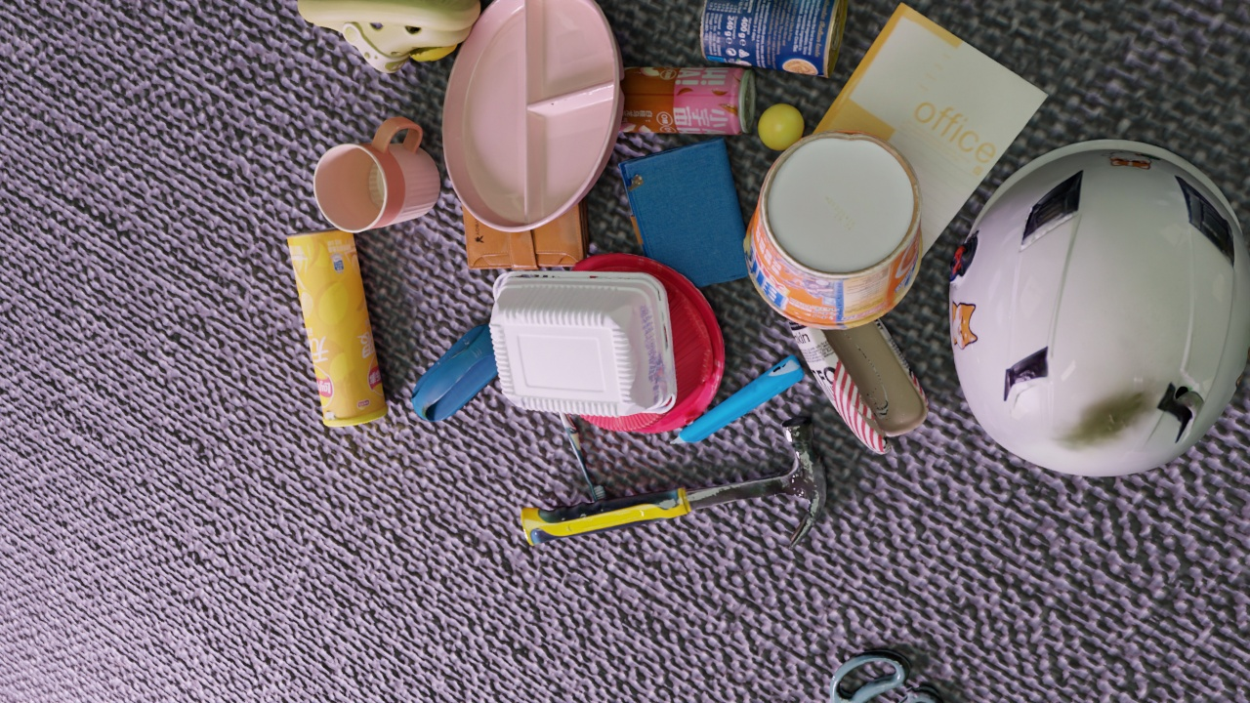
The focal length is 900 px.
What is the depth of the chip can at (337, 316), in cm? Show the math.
Edge pixels: (317, 232), (356, 425)
Real size parallel to the image plane ≈ 21.5 cm
Apparent size = √((356 - 317)² + (425 - 232)²) = 197 px
Distance from the camera = focal length · real size / apparent size = 900 · 21.5 / 197 = 98.2 cm
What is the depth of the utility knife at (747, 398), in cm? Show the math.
Edge pixels: (674, 443), (799, 361)
Real size parallel to the image plane ≈ 14.6 cm
Apparent size = √((799 - 674)² + (443 - 361)²) = 149 px
Distance from the camera = focal length · real size / apparent size = 900 · 14.6 / 149 = 88.2 cm
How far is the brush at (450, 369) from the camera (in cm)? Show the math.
Edge pixels: (416, 413), (491, 338)
Real size parallel to the image plane ≈ 11.2 cm
Apparent size = √((491 - 416)² + (413 - 338)²) = 106 px
Distance from the camera = focal length · real size / apparent size = 900 · 11.2 / 106 = 95.1 cm
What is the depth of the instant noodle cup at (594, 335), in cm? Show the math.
Edge pixels: (492, 343), (672, 343)
Real size parallel to the image plane ≈ 16.2 cm
Apparent size = 672 - 492 = 180 px
Distance from the camera = focal length · real size / apparent size = 900 · 16.2 / 180 = 81.0 cm
